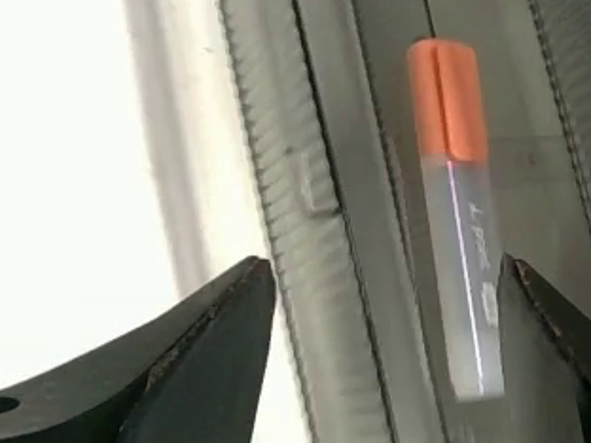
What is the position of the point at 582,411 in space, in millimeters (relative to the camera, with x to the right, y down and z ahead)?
(31, 20, 76)

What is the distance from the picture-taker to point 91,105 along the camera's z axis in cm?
27.2

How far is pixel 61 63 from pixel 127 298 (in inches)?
3.37

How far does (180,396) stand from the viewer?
9.8cm

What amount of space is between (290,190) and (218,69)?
11.3 centimetres

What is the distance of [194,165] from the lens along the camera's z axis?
28.0cm

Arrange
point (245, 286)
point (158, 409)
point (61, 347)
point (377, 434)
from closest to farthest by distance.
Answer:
point (158, 409), point (245, 286), point (377, 434), point (61, 347)

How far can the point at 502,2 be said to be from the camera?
13.45 inches

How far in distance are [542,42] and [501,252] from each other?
0.220ft

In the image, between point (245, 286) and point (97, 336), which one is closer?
point (245, 286)

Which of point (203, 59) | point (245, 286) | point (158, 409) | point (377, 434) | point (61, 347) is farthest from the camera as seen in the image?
point (203, 59)

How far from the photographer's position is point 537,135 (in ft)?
1.089

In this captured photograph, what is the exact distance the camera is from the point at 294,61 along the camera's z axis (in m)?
0.188

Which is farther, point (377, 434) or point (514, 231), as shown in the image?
point (514, 231)

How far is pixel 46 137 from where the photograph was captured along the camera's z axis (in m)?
0.264

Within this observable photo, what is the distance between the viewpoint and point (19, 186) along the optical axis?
257 millimetres

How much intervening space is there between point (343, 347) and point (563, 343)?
91mm

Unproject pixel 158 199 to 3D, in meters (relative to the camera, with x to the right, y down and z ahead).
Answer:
(-0.047, -0.008, 0.273)

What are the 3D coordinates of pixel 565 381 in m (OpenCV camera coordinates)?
(0.032, 0.019, 0.085)

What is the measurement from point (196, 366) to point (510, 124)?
0.848 feet

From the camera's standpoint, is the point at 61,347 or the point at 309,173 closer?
the point at 309,173

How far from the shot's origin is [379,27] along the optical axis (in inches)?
11.96

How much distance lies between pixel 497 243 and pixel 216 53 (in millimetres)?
135
